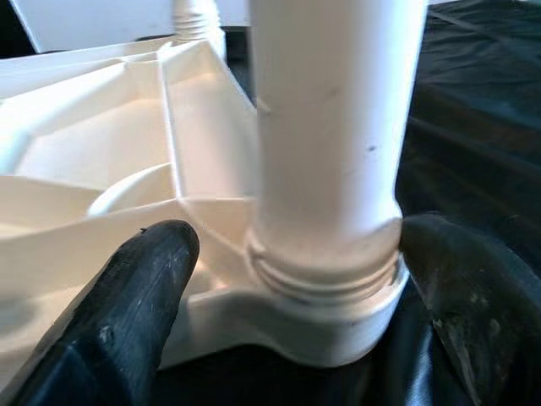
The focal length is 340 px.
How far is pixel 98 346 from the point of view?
0.188 ft

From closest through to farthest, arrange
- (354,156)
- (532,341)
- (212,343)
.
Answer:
(532,341), (354,156), (212,343)

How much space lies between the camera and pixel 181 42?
295mm

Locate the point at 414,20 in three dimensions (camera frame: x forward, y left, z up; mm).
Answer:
(69, -30, 37)

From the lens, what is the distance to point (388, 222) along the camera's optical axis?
9.3 centimetres

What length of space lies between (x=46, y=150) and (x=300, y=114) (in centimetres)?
21.3

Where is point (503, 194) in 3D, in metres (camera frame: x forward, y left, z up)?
(0.179, -0.124, 0.003)

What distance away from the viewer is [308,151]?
7.9cm

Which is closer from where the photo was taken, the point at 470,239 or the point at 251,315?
the point at 470,239

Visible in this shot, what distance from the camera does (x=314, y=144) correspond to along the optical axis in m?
0.077

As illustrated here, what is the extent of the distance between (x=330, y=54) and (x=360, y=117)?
1.5 centimetres

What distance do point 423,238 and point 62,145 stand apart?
232 millimetres

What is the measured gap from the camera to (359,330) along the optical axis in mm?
99

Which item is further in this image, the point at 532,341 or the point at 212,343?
the point at 212,343

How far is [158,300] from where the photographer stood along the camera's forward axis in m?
0.071

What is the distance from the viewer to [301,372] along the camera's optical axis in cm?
10.7

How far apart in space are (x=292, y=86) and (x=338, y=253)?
0.044 meters

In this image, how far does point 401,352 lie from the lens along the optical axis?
10.9cm

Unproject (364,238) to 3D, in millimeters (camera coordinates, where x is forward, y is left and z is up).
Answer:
(91, -25, -10)

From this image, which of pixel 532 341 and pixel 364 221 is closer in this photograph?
pixel 532 341

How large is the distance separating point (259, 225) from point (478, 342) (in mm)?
63

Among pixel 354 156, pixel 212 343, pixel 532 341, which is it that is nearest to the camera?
pixel 532 341

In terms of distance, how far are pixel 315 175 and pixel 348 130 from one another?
1.3 cm
